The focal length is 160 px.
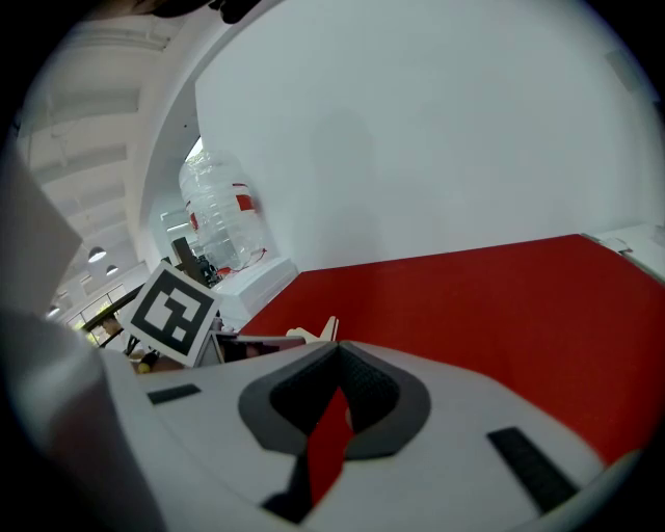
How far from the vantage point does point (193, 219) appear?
0.408 metres

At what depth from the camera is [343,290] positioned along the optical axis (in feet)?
1.454

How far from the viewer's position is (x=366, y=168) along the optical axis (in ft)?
1.407

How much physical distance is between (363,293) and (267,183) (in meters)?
0.546

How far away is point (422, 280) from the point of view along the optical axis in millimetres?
368

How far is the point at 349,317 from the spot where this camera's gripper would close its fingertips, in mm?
236

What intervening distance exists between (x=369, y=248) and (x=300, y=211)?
0.286 meters

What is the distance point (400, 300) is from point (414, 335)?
9.9 cm

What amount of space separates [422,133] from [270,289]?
0.689 meters

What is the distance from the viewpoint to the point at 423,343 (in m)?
0.215

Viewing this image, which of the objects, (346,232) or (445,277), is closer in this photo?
(445,277)

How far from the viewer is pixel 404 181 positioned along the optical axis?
16.07 inches

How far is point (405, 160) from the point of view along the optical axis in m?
0.382

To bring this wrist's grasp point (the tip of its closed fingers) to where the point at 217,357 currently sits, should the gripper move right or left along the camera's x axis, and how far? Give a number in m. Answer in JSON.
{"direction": "left", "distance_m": 0.090}

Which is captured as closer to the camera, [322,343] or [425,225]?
[322,343]

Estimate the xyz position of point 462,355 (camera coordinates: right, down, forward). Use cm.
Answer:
(18.1, 13.2, 16.8)

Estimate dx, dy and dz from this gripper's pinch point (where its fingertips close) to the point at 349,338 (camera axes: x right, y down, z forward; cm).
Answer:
(3.2, 8.6, 16.8)

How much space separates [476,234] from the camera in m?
0.387

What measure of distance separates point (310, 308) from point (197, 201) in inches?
19.85

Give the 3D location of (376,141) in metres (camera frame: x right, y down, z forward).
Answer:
(0.119, -0.357, 0.385)

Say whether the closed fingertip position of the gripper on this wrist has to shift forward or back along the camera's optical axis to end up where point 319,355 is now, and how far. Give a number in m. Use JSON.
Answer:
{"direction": "back", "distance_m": 0.023}

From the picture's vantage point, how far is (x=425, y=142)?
13.44 inches

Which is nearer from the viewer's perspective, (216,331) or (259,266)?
(216,331)

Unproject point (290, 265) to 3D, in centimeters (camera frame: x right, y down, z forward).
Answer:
(-19.1, 0.9, 64.2)

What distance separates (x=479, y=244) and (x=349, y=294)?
17.45 inches

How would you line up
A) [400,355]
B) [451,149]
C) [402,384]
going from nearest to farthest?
[402,384] < [400,355] < [451,149]

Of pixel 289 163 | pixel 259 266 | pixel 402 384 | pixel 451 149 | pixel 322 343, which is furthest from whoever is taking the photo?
pixel 259 266
